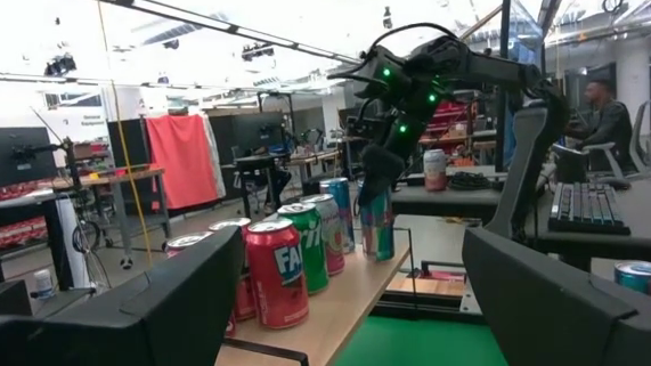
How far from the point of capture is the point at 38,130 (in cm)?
276.6

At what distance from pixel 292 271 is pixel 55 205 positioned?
10.824 ft

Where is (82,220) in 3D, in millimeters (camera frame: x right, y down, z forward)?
(-2136, 331, 3192)

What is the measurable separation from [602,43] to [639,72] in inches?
19.53

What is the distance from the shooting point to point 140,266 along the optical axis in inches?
146.02

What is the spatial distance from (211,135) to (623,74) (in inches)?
202.66

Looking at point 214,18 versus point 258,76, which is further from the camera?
point 258,76

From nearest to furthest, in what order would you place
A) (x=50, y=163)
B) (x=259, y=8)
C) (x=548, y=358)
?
(x=548, y=358) → (x=50, y=163) → (x=259, y=8)

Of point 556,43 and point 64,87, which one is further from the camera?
point 64,87

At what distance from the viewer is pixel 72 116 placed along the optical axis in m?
4.856

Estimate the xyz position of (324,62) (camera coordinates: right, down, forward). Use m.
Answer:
(-0.020, -1.731, 5.261)

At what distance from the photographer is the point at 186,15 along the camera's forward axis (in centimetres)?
338.2

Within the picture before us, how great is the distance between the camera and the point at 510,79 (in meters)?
0.587

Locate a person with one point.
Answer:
(605, 105)

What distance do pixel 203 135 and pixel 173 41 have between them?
1.276m

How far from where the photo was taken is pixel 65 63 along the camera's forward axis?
15.318 ft

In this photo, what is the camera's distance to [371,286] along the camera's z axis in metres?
0.526

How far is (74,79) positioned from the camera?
4764mm
